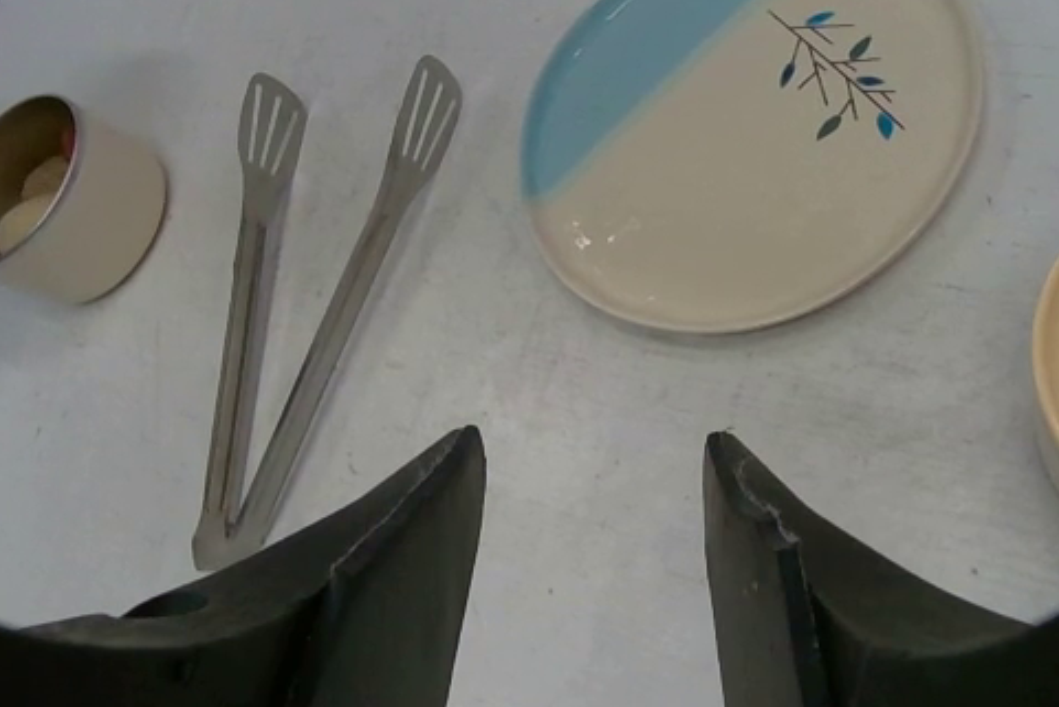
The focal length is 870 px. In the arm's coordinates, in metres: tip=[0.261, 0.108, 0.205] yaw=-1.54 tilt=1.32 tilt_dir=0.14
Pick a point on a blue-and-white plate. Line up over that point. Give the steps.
Blue-and-white plate: pixel (751, 122)
Going straight down, the gripper lands at: (817, 594)
Error right in the picture ≈ -0.010 m
Error up in the picture ≈ 0.199 m
Picture right, in the arm's axes = (cos(yaw), sin(yaw)) = (cos(-1.54), sin(-1.54)) = (0.031, -1.000)
Picture up, in the arm's axes = (-sin(yaw), cos(yaw)) = (1.000, 0.031)
Move = error right × picture right + error up × picture up = -0.010 × (0.031, -1.000) + 0.199 × (1.000, 0.031) = (0.199, 0.016) m
Target = tip + move = (0.261, 0.108) + (0.199, 0.016) = (0.460, 0.124) m
Distance to move = √(0.199² + 0.016²) = 0.200 m
Lined up already (within 0.02 m)? 0.200 ≥ 0.02, so no
